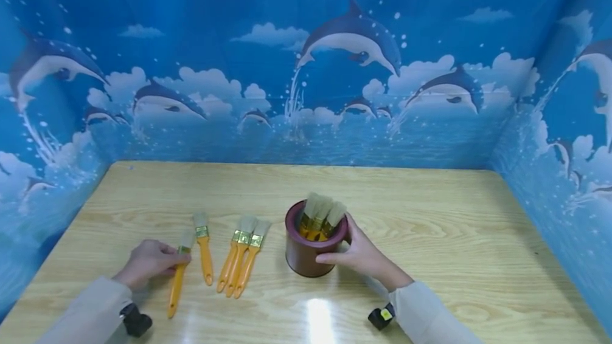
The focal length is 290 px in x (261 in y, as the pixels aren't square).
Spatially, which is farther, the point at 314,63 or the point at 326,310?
the point at 314,63

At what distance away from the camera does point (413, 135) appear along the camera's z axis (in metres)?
0.68

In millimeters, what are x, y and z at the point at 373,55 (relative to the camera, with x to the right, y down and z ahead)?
(124, -236, 541)

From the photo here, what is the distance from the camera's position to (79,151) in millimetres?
603

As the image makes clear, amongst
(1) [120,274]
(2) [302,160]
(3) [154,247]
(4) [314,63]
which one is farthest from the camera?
(2) [302,160]

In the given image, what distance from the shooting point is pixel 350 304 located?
50.3 centimetres

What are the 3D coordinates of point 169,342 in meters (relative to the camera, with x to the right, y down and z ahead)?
(-0.216, 0.300, 0.442)

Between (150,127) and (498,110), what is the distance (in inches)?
30.17

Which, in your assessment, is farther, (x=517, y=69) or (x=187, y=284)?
(x=517, y=69)

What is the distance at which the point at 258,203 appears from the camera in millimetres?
656

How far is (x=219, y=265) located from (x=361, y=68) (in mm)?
494

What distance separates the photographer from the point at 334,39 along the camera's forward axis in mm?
513

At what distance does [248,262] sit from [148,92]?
432 mm

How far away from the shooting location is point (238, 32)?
51.1 cm

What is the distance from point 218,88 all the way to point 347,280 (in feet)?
1.61

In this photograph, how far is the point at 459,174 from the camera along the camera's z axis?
748mm

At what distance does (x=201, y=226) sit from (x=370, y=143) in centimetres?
43.6

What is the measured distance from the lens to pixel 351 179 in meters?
0.73

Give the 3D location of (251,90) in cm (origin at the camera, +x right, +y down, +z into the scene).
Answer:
(-11.4, -18.5, 59.6)

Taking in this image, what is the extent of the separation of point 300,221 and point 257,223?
0.15m

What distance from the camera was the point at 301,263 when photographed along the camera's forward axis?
20.70 inches

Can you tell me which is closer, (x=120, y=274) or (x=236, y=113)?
(x=120, y=274)

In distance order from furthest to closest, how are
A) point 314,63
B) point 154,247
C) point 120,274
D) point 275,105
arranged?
point 275,105
point 314,63
point 154,247
point 120,274
